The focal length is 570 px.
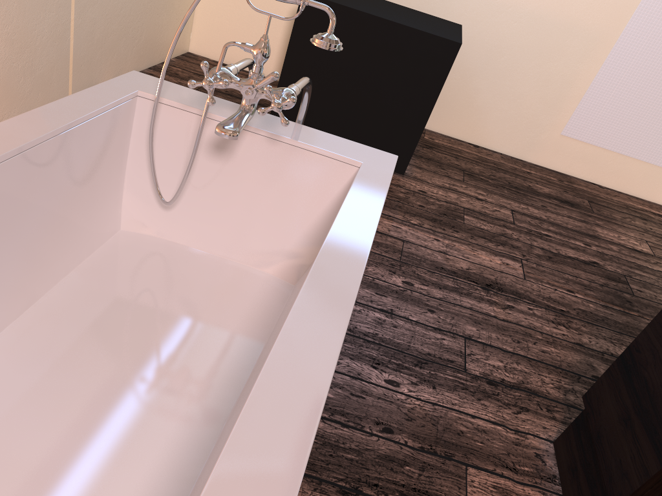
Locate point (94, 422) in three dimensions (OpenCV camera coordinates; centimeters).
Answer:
(-45, 29, 108)

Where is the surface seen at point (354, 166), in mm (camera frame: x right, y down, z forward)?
(62, -275, 1516)

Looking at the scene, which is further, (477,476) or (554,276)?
(554,276)

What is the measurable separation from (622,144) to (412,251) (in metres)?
2.44

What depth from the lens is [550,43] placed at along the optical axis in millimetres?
3882

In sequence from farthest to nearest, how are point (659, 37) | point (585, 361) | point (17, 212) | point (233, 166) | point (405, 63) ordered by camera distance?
point (659, 37)
point (405, 63)
point (585, 361)
point (233, 166)
point (17, 212)

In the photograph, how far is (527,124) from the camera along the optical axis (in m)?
4.19

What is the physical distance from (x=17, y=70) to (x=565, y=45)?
131 inches

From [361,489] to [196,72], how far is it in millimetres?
3347

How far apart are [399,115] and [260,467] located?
2830mm

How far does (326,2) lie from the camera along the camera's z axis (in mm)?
2988

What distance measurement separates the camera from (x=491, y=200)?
3.45m

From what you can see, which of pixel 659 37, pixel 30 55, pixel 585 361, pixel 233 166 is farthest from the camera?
pixel 659 37

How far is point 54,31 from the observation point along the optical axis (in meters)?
2.71

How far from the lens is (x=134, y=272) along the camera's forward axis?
58.1 inches

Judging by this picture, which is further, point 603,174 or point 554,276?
point 603,174

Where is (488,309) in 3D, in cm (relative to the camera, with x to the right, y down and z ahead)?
(66, 16, 239)

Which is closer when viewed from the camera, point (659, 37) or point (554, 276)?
point (554, 276)

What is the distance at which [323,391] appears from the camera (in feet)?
2.54

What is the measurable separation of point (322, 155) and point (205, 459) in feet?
2.71

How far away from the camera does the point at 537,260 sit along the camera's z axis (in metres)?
2.91

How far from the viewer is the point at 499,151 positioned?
434cm

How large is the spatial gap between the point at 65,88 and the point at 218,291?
2.07 meters
